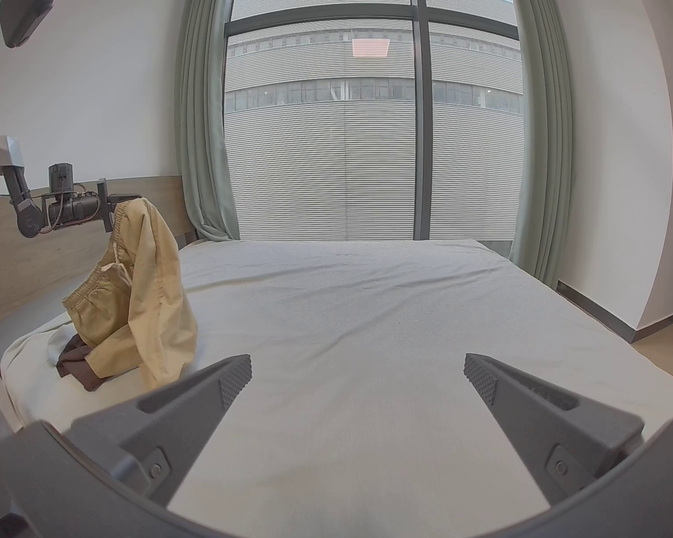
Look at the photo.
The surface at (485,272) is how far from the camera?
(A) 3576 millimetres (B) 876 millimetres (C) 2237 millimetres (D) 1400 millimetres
B
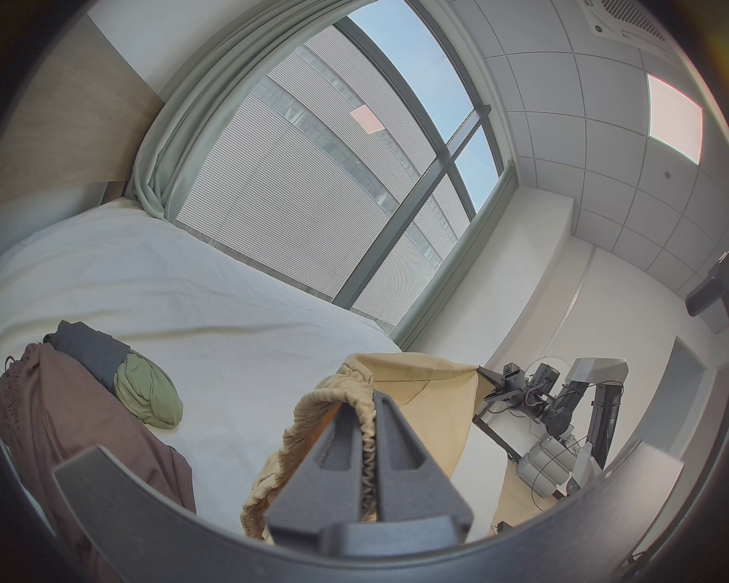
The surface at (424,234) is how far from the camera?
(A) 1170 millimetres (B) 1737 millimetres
B
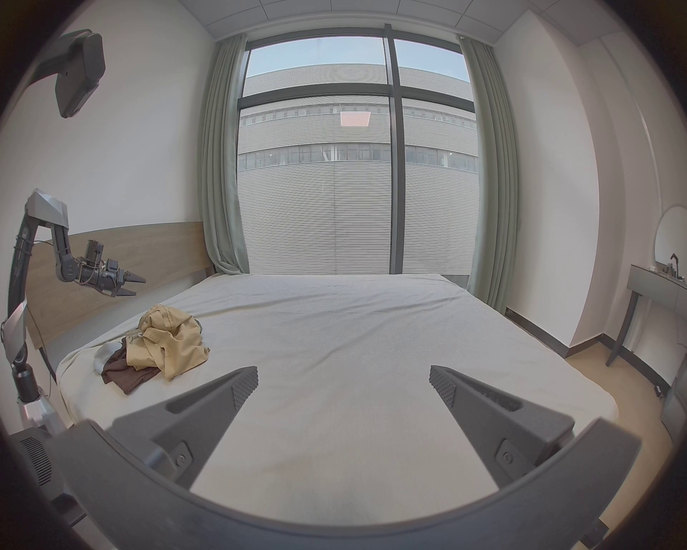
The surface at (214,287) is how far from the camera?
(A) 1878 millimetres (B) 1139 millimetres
B
